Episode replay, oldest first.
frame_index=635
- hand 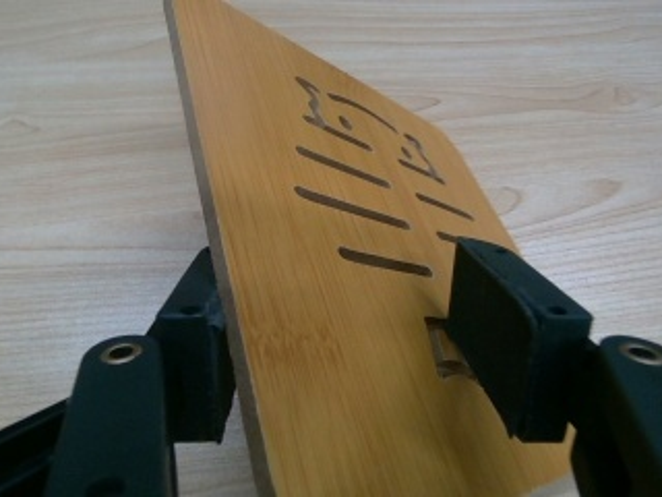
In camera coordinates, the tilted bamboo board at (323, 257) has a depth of 0.088 m.
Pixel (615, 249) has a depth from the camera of 0.190 m.
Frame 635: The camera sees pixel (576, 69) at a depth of 0.256 m.
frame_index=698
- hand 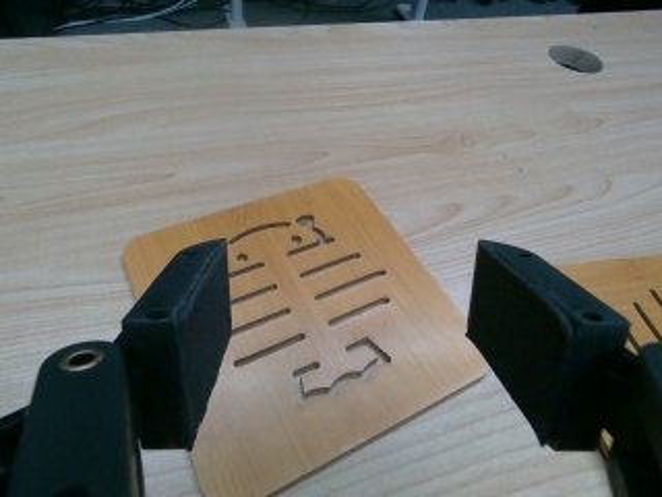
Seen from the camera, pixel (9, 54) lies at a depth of 0.315 m.
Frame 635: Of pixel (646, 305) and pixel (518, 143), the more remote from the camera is pixel (518, 143).
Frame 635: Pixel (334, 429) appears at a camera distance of 0.067 m.
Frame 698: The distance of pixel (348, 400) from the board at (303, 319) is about 0.043 m.
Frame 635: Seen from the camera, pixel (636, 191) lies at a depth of 0.210 m.
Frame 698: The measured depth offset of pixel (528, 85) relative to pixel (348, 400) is 0.189 m.
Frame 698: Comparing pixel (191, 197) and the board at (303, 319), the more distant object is pixel (191, 197).
